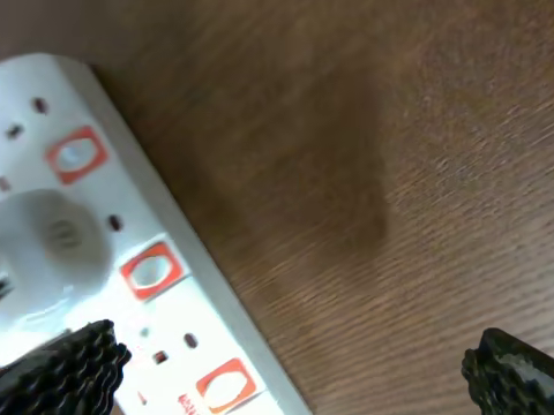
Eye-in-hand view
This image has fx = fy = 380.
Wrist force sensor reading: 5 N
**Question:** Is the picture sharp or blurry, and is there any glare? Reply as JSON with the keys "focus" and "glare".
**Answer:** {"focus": "blurry", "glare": true}

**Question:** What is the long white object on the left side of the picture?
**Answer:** A power strip

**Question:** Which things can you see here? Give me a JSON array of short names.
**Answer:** ["white power strip", "white plug", "orange-red framed switches", "brown wood-grain surface", "black gripper fingers"]

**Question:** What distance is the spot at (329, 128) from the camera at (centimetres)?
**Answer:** 14.0 centimeters.

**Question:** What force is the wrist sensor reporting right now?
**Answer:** The wrist force sensor is reading 5 N.

